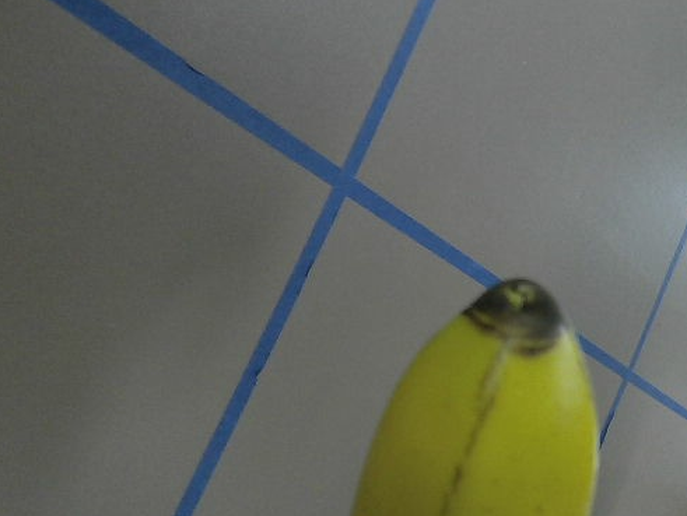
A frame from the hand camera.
> Given 40 centimetres, is point <543, 315> nearer the camera than that? Answer yes or no.
yes
> What's the 3D distance point <557, 488> to point <627, 332>?
46.4 centimetres
> Point <652, 361> or point <137, 106>, farther from camera?
point <652, 361>
> Say the depth of point <557, 488>.
14.6 centimetres
